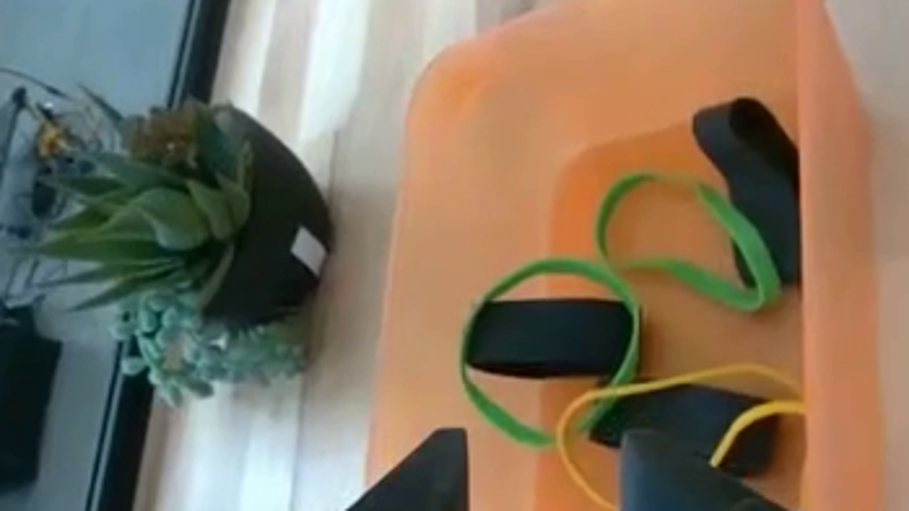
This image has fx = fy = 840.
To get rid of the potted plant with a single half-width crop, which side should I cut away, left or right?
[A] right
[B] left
B
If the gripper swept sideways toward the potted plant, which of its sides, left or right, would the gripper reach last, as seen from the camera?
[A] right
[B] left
B
